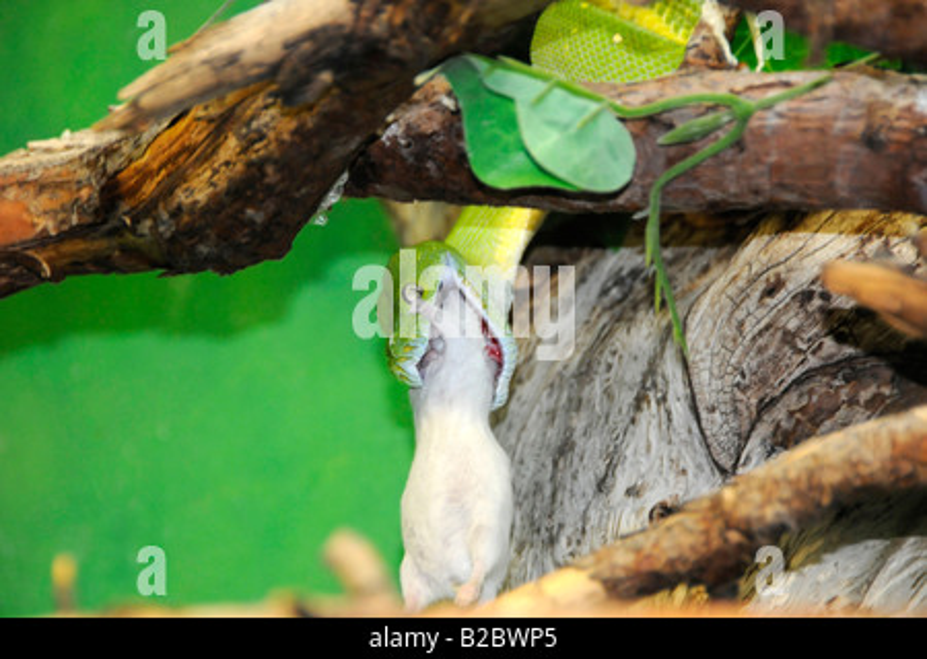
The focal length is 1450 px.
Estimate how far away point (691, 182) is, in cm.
37.3
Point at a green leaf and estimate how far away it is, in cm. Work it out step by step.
Pixel: (565, 128)
Opposite edges: (468, 56), (629, 180)
Apparent span = √((629 - 468)² + (180 - 56)²) = 203 px
Physical span ≈ 4.8 cm
Distance from the camera = focal length · physical span / apparent span = 1450 · 4.8 / 203 = 34.3 cm
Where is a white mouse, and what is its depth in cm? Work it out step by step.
Pixel: (454, 466)
Opposite edges: (454, 281), (458, 602)
Apparent span = √((458 - 454)² + (602 - 281)²) = 321 px
Physical span ≈ 9.7 cm
Distance from the camera = focal length · physical span / apparent span = 1450 · 9.7 / 321 = 43.8 cm
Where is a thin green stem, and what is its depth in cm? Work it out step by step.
Pixel: (654, 223)
Opposite edges: (682, 353), (738, 122)
Apparent span = √((738 - 682)² + (353 - 122)²) = 238 px
Physical span ≈ 5.9 cm
Distance from the camera = focal length · physical span / apparent span = 1450 · 5.9 / 238 = 35.9 cm
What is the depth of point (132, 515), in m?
0.60
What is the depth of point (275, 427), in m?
0.60
